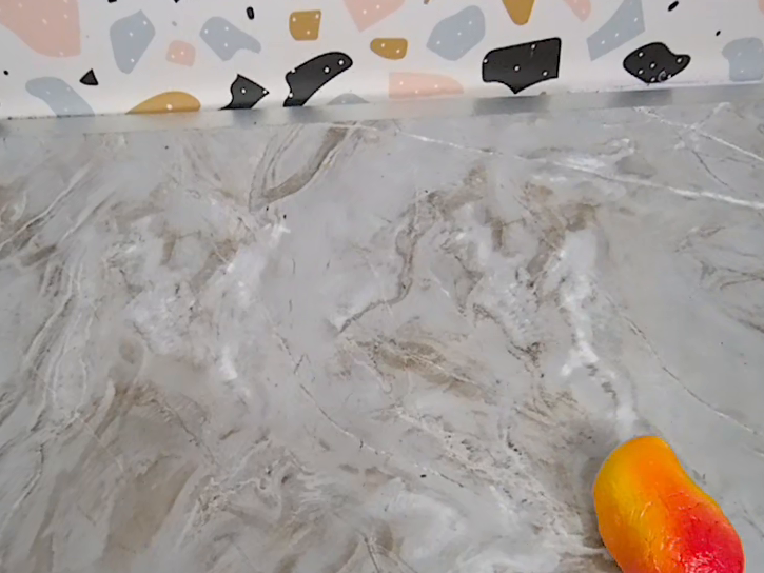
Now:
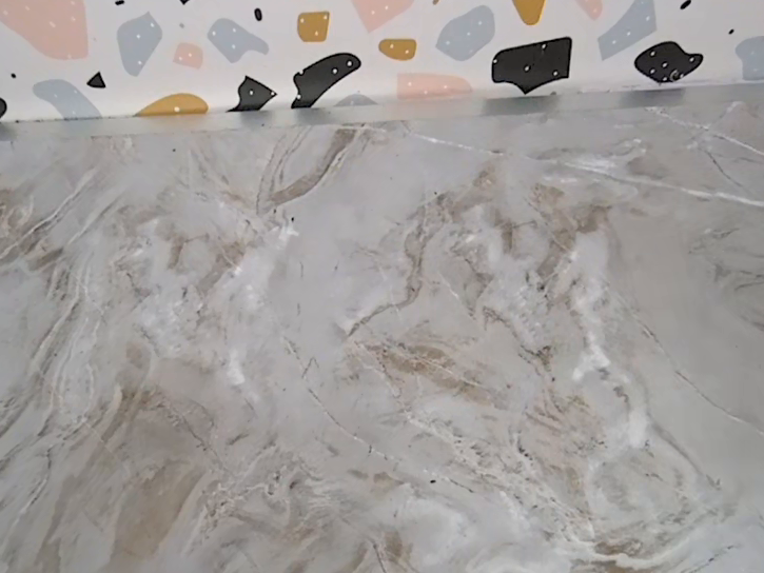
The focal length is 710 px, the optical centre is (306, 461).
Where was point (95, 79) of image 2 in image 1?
[88, 76]
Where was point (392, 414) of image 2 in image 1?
[383, 409]
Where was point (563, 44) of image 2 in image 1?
[552, 44]
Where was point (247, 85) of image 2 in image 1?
[239, 83]
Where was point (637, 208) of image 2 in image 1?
[624, 206]
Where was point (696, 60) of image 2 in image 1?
[683, 61]
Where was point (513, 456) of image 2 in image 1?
[503, 451]
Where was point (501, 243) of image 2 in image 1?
[491, 241]
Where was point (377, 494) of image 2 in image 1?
[368, 488]
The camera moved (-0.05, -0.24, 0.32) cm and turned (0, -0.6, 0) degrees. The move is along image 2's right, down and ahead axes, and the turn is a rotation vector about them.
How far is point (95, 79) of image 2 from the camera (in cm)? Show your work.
Same point in image 1: (88, 76)
Lens distortion: small, but non-square pixels can throw off triangulation
Depth by eye: about 49.0 cm
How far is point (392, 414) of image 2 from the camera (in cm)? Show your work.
Same point in image 1: (383, 409)
Lens distortion: small
Corrected for the turn = (383, 409) rotated by (0, 0.6, 0) degrees = (391, 409)
Disparity in y = 409 - 414 = -5 px, too small to triangulate
Depth by eye: about 38.1 cm
